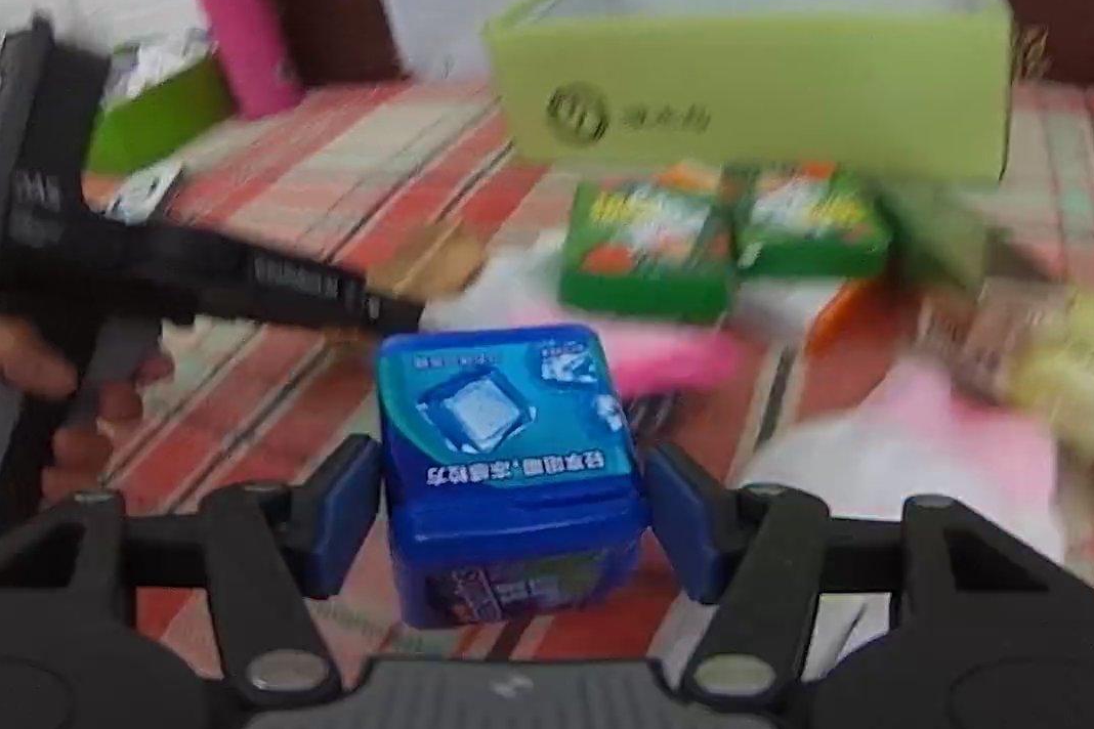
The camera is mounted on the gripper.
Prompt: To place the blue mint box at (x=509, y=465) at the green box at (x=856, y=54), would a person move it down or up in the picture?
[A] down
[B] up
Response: B

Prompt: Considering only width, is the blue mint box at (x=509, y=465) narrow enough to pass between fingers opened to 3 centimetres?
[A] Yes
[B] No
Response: B

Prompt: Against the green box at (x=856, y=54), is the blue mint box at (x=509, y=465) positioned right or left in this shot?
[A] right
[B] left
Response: B

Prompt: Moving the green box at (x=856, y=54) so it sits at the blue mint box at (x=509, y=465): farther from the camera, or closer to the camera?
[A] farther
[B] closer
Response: B

